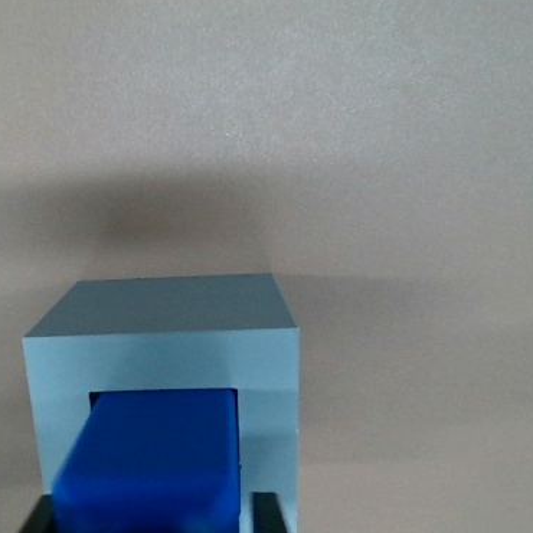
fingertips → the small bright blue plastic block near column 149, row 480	3 centimeters
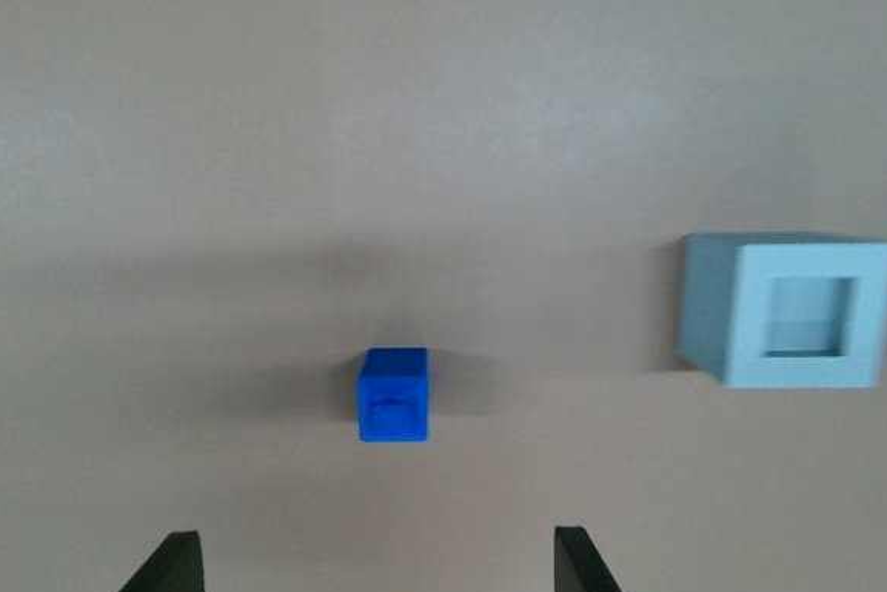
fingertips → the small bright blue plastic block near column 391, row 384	23 centimeters
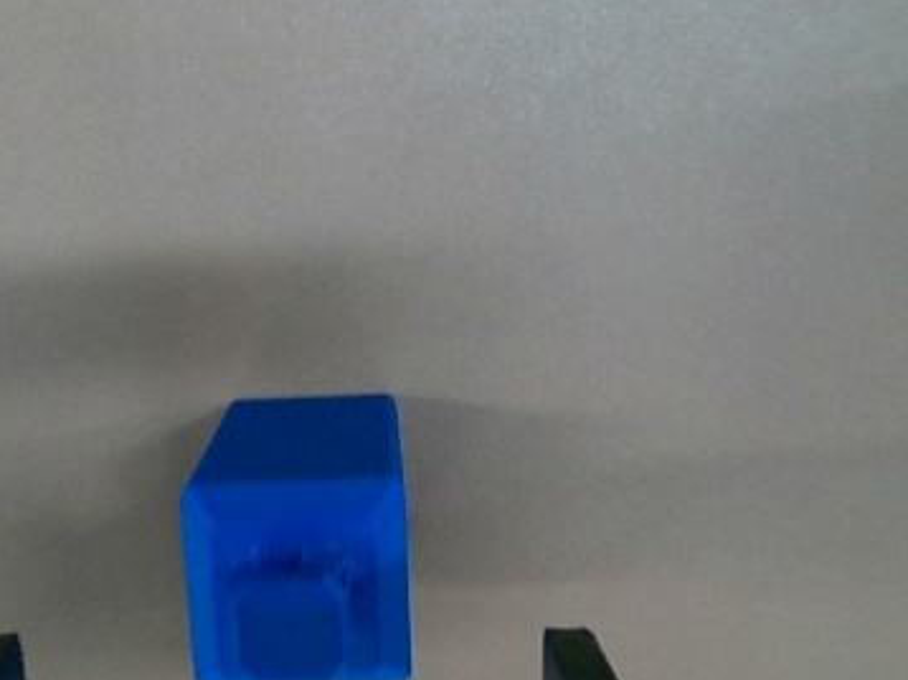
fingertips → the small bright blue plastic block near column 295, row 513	4 centimeters
